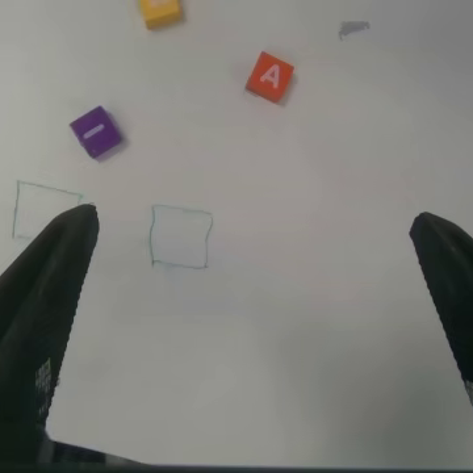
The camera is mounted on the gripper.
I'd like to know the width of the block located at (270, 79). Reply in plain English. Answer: A grasp on the block located at (270, 79) requires a jaw opening of about 2.9 cm.
